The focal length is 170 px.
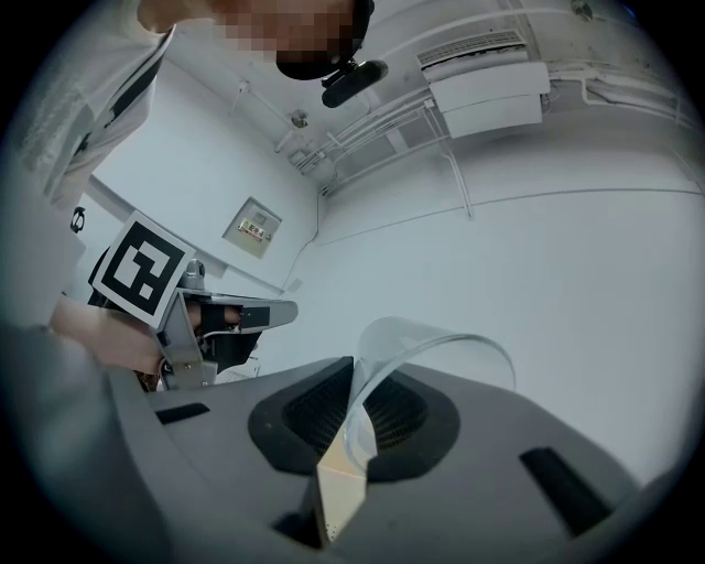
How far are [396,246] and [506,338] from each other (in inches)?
36.13

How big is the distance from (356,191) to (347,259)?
1.088 meters

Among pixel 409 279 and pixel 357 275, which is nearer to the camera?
pixel 409 279

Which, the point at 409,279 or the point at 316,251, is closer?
the point at 409,279

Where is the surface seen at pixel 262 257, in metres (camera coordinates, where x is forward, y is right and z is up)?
(1.657, -1.002, 0.234)

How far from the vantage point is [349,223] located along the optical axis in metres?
1.784

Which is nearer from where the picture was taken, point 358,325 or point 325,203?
point 358,325

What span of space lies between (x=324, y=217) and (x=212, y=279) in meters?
1.596

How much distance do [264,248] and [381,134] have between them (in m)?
1.779

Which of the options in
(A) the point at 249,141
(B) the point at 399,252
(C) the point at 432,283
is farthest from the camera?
(A) the point at 249,141

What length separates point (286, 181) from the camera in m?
1.882

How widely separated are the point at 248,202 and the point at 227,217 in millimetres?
299

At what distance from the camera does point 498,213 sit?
81.4 cm

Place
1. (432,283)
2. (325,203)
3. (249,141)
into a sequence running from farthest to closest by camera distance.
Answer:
(325,203)
(249,141)
(432,283)

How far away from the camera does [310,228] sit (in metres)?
2.122

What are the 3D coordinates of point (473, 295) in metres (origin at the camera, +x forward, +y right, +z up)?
(0.756, 0.610, -0.088)

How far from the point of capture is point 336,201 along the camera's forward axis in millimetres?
2258

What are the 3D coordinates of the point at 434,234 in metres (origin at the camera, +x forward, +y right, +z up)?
(1.062, 0.545, 0.308)

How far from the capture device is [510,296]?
2.072 ft

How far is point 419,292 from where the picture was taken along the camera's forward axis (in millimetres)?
961

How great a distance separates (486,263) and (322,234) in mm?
1804

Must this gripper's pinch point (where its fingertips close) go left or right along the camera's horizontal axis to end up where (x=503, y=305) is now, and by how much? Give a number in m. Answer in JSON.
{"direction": "right", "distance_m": 0.721}

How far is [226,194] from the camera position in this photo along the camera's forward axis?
1365 millimetres

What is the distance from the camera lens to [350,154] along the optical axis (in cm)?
184.9

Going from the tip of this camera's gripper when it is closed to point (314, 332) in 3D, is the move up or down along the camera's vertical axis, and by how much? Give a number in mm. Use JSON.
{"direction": "down", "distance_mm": 407}

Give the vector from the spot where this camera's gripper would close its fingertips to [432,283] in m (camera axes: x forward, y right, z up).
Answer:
(0.825, 0.462, 0.024)

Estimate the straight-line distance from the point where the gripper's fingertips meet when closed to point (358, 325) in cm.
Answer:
105.8
